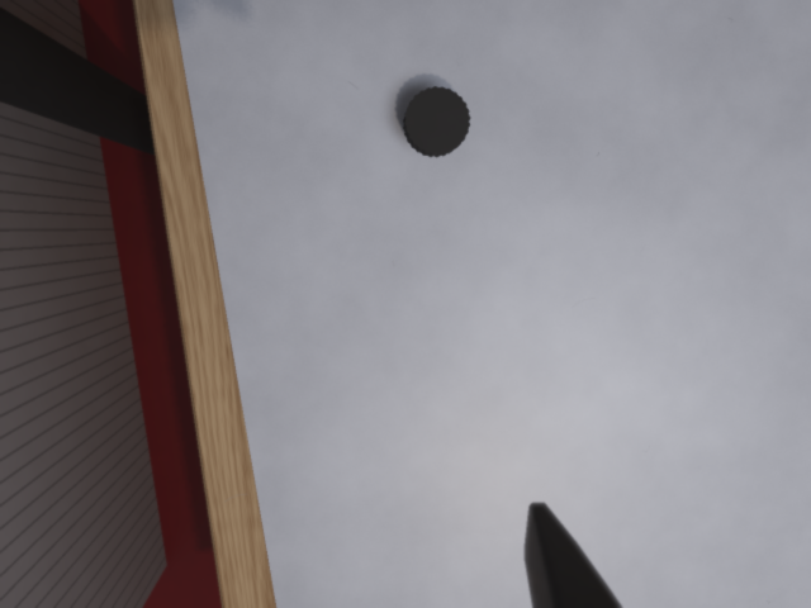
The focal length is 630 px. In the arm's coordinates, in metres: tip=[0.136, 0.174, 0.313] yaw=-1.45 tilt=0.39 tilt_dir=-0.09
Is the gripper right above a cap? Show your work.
Cap: at (436, 122)
Going straight down, the gripper lands at: (325, 318)
Error right in the picture ≈ 0.064 m
Error up in the picture ≈ 0.110 m
Picture right, in the arm's axes = (cos(yaw), sin(yaw)) = (cos(-1.45), sin(-1.45)) = (0.121, -0.993)
Picture up, in the arm's axes = (-sin(yaw), cos(yaw)) = (0.993, 0.121)
Move = error right · picture right + error up · picture up = 0.064 · (0.121, -0.993) + 0.110 · (0.993, 0.121) = (0.117, -0.050) m
Target = tip + move = (0.136, 0.174) + (0.117, -0.050) = (0.253, 0.124) m
Length of the move = √(0.117² + (-0.050)²) = 0.127 m
Lined up (within 0.02 m)? 0.127 ≥ 0.02, so no
